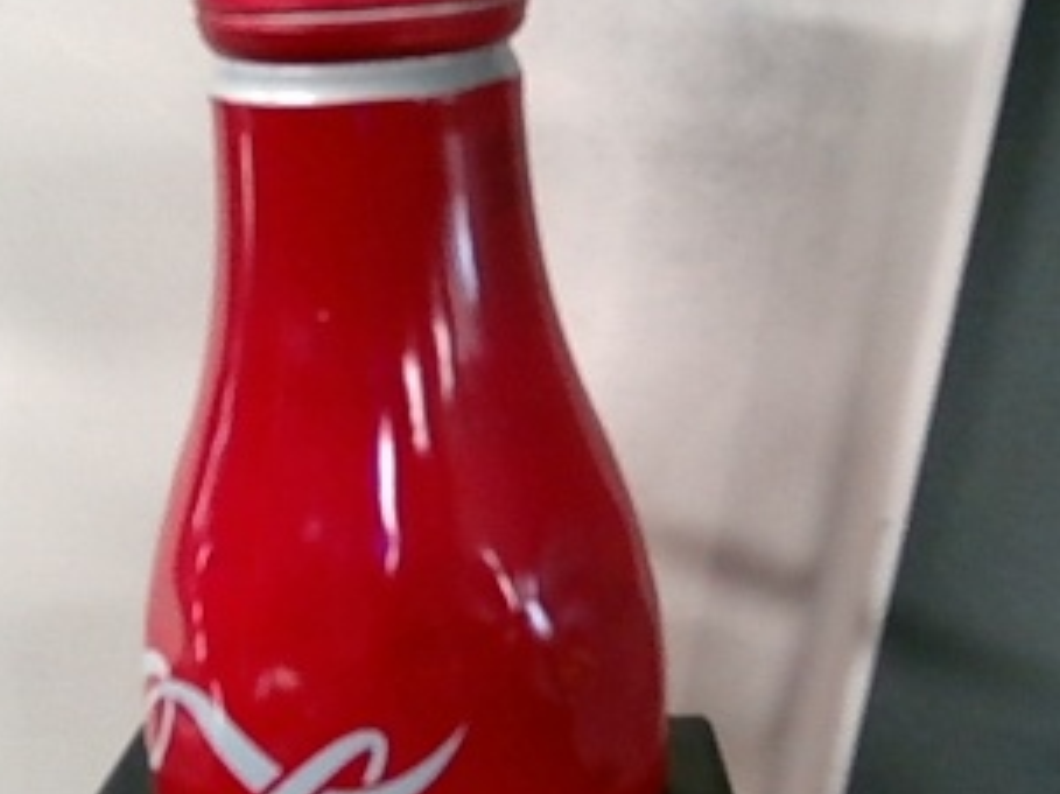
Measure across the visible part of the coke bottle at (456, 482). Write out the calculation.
Real span ≈ 4.0 cm
Endpoints: (174, 493), (622, 477)
Span in pixels = √((622 − 174)² + (493 − 477)²) = 448 px
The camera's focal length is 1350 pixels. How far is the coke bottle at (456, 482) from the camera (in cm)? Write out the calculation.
Distance = focal length × real span ÷ span in pixels = 1350 × 4.0 ÷ 448 = 12.1 cm
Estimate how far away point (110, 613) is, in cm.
23.0
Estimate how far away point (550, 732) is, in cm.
11.5
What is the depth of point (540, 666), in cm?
11.4
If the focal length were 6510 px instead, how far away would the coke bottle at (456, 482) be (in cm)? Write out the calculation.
Distance = focal length × real span ÷ span in pixels = 6510 × 4.0 ÷ 448 = 58.1 cm
